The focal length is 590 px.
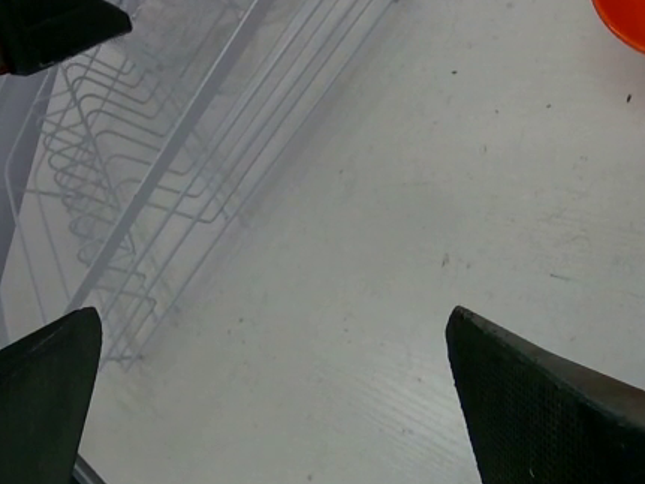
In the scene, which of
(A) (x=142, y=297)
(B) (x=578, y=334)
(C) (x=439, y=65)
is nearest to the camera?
(B) (x=578, y=334)

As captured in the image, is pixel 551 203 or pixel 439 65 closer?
pixel 551 203

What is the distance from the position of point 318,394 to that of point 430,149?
16.7 centimetres

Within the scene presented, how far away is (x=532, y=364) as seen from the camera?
0.10 metres

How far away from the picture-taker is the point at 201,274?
0.47m

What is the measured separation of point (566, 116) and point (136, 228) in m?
0.39

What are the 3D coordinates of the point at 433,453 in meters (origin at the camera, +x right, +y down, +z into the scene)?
(0.058, 0.112, 0.320)

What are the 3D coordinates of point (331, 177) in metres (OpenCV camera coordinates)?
(0.005, -0.044, 0.401)

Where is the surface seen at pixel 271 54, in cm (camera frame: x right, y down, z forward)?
(-4.1, -15.0, 46.6)

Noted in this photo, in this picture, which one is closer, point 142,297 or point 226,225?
point 226,225

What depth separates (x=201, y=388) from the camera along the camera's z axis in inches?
17.67

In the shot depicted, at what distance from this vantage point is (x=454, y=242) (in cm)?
33.4

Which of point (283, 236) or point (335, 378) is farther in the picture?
point (283, 236)

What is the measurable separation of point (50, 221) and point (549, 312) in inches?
23.09

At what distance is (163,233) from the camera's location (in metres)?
0.52

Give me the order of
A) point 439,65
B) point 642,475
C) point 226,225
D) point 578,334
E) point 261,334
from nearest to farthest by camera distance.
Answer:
point 642,475 → point 578,334 → point 439,65 → point 261,334 → point 226,225

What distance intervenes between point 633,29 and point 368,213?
176 millimetres

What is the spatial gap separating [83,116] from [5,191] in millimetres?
199

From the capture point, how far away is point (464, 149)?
1.112 feet

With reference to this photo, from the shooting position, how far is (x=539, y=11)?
0.32m

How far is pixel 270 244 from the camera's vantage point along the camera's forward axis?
42.8 cm

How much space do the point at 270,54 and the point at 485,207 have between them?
233 millimetres

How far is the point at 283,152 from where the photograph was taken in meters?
0.44
